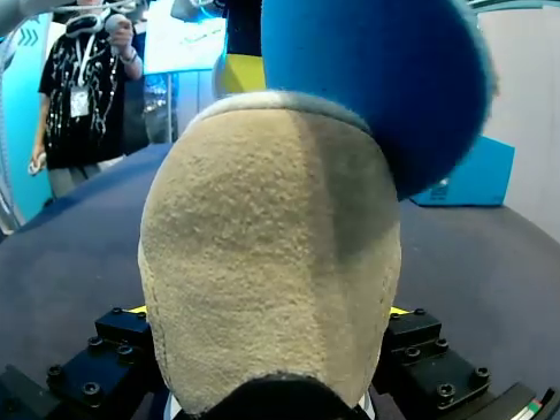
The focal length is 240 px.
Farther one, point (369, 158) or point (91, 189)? point (91, 189)
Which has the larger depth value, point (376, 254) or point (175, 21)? point (175, 21)
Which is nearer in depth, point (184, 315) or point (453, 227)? point (184, 315)
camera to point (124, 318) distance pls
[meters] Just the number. 0.071
